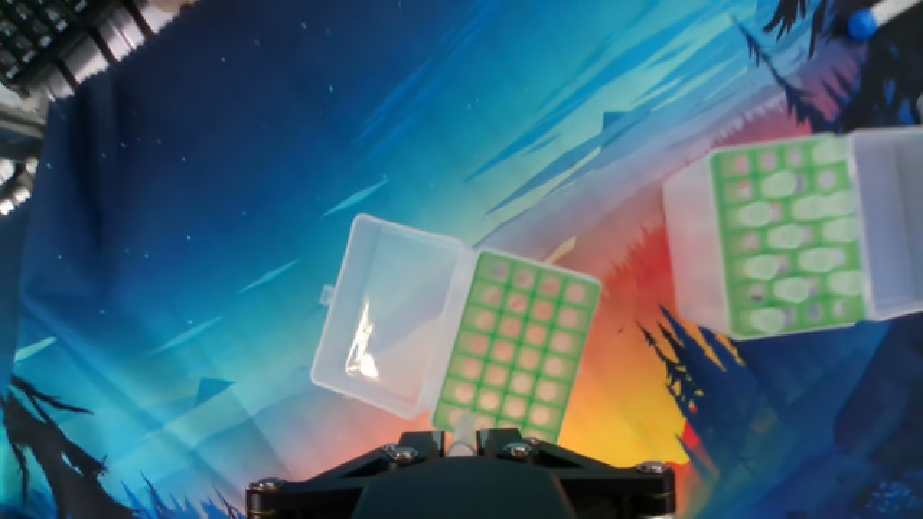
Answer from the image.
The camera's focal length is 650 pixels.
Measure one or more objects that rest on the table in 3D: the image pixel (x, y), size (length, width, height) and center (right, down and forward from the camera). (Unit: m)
- clear plastic box: [418, 322], [0.181, 0.154, 0.135], [-0.013, 0.062, 0.500] m

